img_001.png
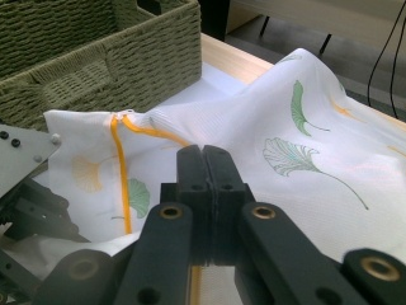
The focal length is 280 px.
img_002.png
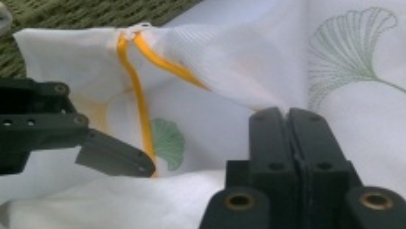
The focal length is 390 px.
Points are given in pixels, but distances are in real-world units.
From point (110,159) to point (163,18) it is 22 cm.
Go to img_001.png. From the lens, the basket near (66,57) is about 28 cm away.
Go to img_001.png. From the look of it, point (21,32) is 44 cm from the camera.
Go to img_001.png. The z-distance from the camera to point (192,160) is 10 cm.
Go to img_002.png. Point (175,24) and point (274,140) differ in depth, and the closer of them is point (274,140).
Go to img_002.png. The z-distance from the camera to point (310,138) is 9 cm.
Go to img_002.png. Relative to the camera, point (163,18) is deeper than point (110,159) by 19 cm.
